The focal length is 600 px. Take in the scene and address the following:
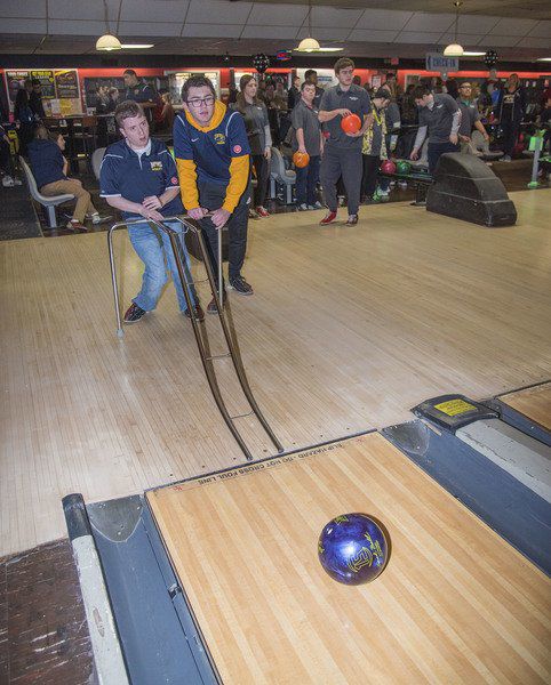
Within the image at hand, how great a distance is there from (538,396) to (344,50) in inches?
519

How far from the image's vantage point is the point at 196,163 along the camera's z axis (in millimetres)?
3357

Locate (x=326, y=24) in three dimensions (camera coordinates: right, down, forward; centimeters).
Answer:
(98, -616, 1154)

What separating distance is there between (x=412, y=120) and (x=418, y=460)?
922cm

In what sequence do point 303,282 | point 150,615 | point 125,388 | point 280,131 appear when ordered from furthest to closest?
1. point 280,131
2. point 303,282
3. point 125,388
4. point 150,615

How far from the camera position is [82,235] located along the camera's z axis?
5629 millimetres

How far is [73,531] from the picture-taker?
5.94 feet

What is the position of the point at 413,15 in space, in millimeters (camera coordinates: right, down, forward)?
(2813, -6688, 12188)

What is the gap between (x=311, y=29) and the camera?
11570mm

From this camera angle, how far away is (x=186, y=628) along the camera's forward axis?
1.53 m

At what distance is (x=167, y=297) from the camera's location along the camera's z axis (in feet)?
12.9

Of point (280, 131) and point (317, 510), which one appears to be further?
point (280, 131)

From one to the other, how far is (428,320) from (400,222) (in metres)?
2.62

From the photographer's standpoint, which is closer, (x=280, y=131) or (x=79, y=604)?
(x=79, y=604)

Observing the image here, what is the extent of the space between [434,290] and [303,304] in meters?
0.89

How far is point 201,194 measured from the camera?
3480mm

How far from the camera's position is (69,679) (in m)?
1.39

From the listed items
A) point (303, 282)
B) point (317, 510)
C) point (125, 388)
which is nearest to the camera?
point (317, 510)

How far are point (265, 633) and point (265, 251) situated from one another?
12.2ft

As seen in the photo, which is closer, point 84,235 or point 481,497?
point 481,497

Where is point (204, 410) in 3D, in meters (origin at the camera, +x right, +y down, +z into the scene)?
(-0.30, 0.29, 2.55)

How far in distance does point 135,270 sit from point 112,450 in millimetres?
2428

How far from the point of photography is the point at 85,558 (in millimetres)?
1691
